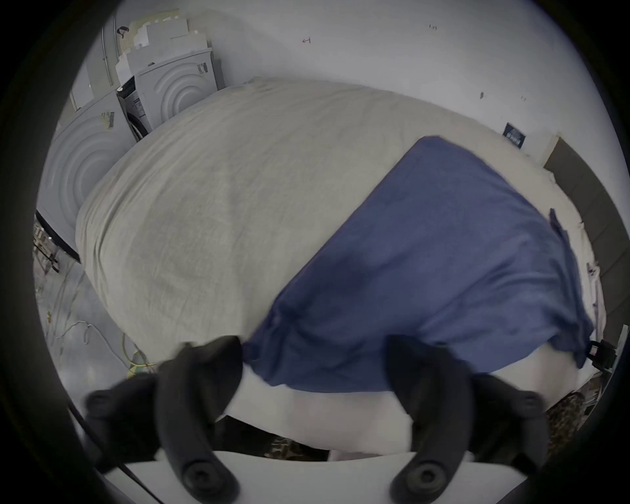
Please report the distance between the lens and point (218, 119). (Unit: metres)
0.367 metres
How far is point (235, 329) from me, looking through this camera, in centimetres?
13.1 centimetres
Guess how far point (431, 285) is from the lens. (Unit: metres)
0.146 metres
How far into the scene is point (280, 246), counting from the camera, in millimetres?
168 millimetres
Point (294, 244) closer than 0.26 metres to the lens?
yes
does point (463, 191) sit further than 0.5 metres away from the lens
no
